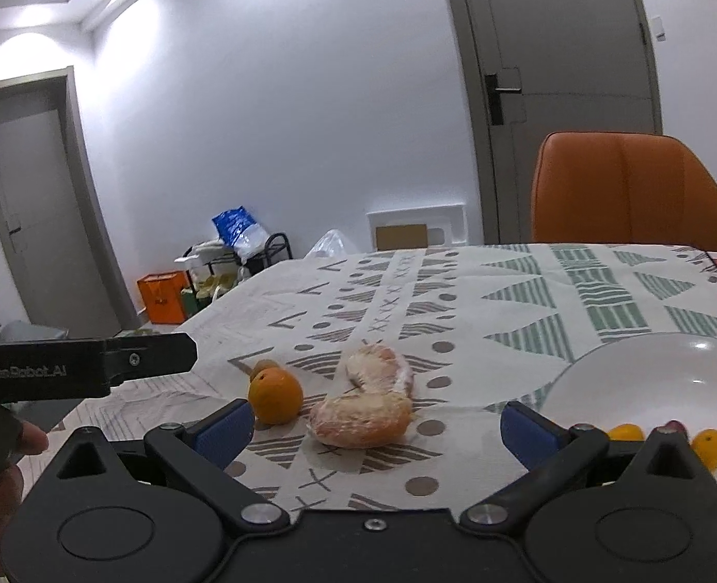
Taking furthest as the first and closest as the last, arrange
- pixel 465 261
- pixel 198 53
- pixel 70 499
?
pixel 198 53 > pixel 465 261 > pixel 70 499

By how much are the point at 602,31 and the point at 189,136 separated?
7.084 ft

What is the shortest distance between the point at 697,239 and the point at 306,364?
779mm

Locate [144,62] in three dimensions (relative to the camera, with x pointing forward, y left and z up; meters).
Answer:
(1.811, 1.342, 1.440)

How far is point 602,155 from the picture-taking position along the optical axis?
2.068 ft

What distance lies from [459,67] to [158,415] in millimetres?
1639

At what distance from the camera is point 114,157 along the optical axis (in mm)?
2183

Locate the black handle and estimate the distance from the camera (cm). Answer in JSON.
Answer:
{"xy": [74, 371], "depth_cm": 10.0}

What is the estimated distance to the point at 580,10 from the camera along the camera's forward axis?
1.09 meters

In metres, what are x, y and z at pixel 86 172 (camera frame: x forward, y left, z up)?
(2.001, 1.812, 0.808)

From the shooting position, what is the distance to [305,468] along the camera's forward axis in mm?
219

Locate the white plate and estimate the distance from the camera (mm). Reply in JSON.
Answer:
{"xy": [675, 368], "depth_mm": 181}

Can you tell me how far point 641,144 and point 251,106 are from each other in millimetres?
1742

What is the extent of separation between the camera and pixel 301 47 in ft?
5.11

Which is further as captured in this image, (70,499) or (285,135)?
(285,135)

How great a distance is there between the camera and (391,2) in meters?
1.35

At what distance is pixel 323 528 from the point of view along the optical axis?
0.05 metres

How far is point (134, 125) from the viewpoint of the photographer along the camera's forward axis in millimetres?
2023

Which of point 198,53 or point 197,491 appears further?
point 198,53
